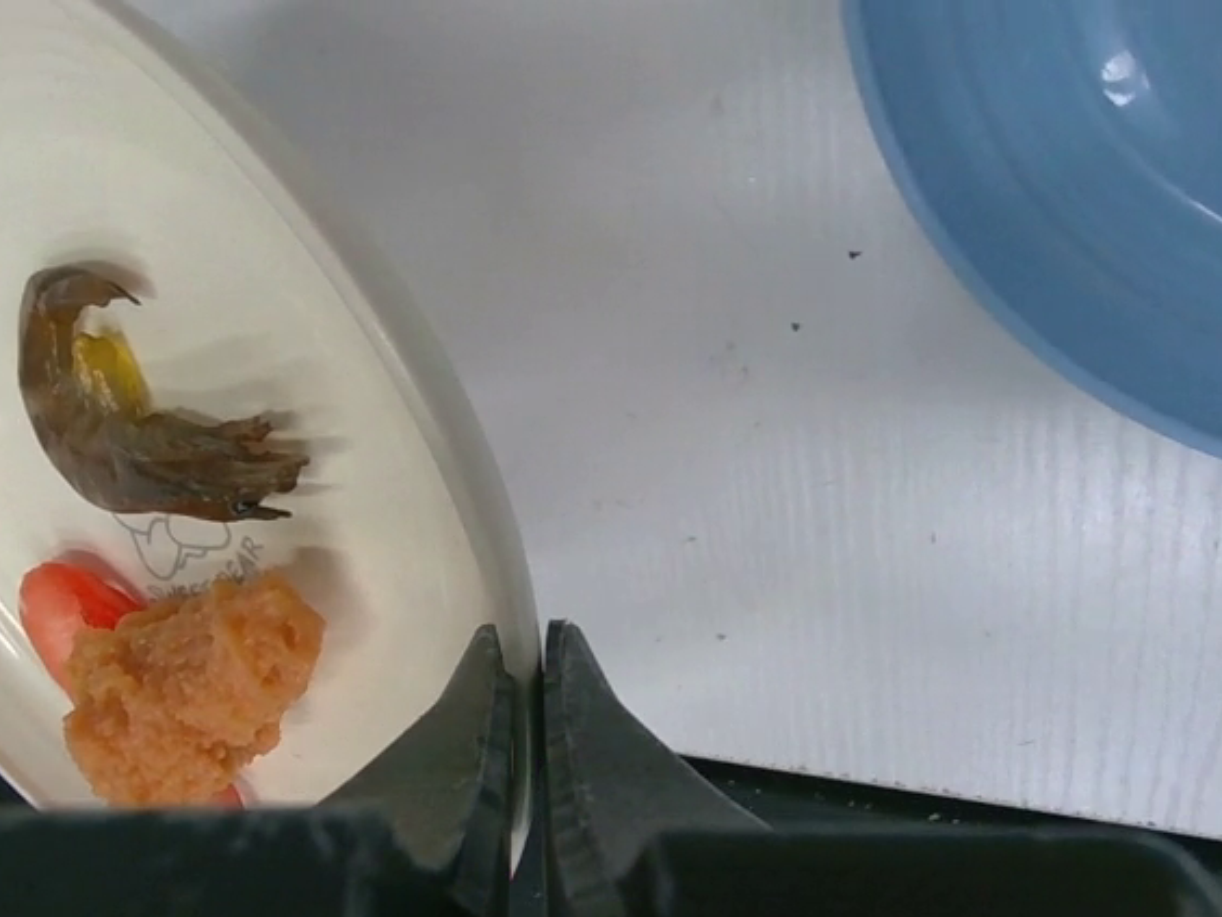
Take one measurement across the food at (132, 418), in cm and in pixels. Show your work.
Real size ≈ 5.4 cm
Opposite edges: (22, 316), (241, 520)
Size in the image = √((241 - 22)² + (520 - 316)²) = 299 px
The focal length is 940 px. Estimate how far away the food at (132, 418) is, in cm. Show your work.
Depth = focal length × real size / size in the image = 940 × 5.4 / 299 = 17.0 cm
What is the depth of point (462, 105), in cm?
22.7
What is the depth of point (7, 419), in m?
0.187
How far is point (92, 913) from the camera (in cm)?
3.1
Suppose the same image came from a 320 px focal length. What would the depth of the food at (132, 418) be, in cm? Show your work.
Depth = focal length × real size / size in the image = 320 × 5.4 / 299 = 5.8 cm
